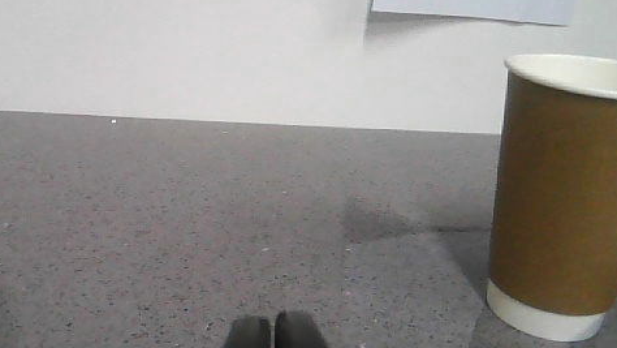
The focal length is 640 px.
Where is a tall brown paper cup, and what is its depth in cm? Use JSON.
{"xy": [585, 189], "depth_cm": 29.0}
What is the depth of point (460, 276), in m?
0.366
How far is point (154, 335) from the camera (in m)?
0.293
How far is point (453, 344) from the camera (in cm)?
30.4
